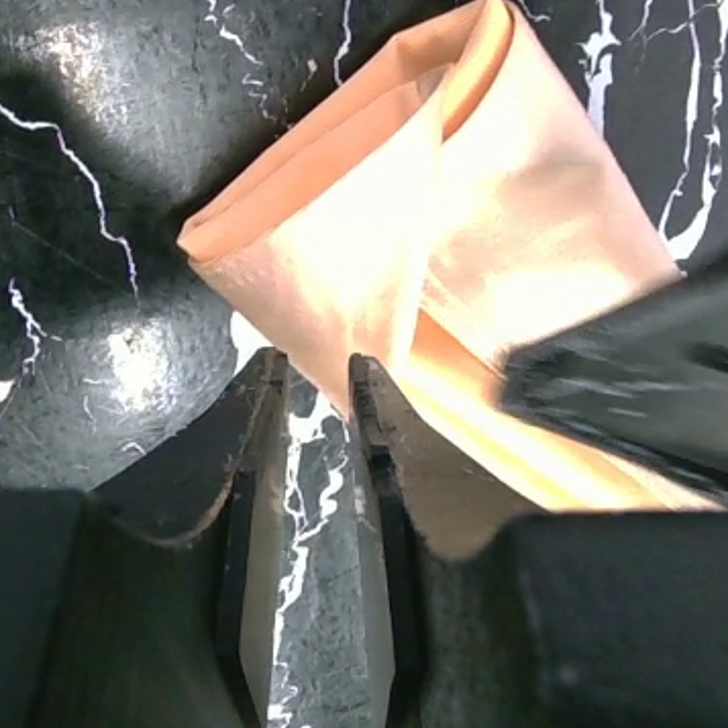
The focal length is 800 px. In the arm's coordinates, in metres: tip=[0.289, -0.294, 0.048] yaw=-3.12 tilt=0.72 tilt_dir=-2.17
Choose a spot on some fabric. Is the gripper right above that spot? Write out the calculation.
Fabric: at (445, 217)
Spot straight below the gripper: (302, 355)
Error right in the image ≈ 0.035 m
Error up in the image ≈ 0.024 m
Image right, in the arm's axes = (cos(yaw), sin(yaw)) = (cos(-3.12), sin(-3.12)) = (-1.000, -0.022)
Image up, in the arm's axes = (-sin(yaw), cos(yaw)) = (0.022, -1.000)
Move = error right × image right + error up × image up = 0.035 × (-1.000, -0.022) + 0.024 × (0.022, -1.000) = (-0.034, -0.025) m
Target = tip + move = (0.289, -0.294) + (-0.034, -0.025) = (0.255, -0.319) m
Length of the move = √((-0.034)² + (-0.025)²) = 0.042 m
Lined up (within 0.02 m)? 0.042 ≥ 0.02, so no
